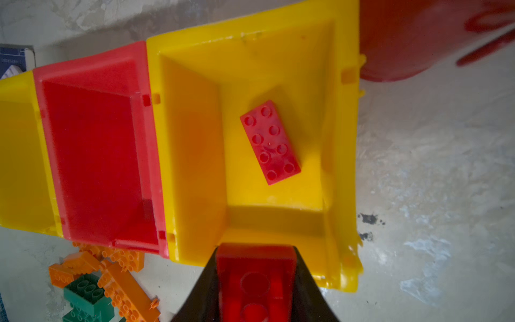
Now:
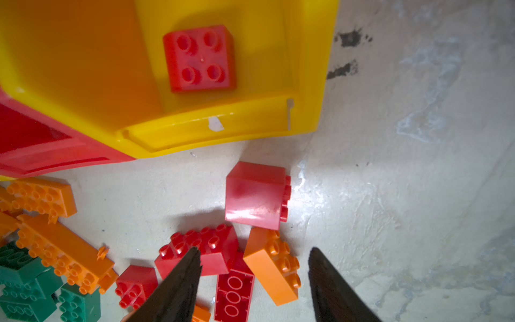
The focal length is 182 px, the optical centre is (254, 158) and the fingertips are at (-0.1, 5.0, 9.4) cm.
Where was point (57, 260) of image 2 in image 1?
[123, 304]
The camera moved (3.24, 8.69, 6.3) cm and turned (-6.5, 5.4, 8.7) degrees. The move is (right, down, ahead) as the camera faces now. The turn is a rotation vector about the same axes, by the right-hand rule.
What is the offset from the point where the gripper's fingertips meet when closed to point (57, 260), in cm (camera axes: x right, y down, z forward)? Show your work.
Same point in image 1: (123, 304)
Lens distortion: small
Corrected for the turn = (123, 304) rotated by (6.5, -5.4, -8.7) degrees = (131, 299)
Disparity in x = 131 − 57 = 74 px
Pixels from centre = 131 − 254 = -123 px
Depth = (focal length × move right − pixels from centre × move ahead) / disparity = (182 × 3.24 − (-123) × 6.3) / 74 = (589.68 − (-774.9)) / 74 = 1364.58 / 74 = 18.4 cm
Right of the camera ≈ -20.1 cm
Down from the camera ≈ 9.7 cm
Offset = (right, down, depth) − fingertips = (-20.1, 9.7, 18.4) − (-0.1, 5.0, 9.4) = (-20.0, 4.7, 9.0) cm
Would the fingertips close on that exact spot? no
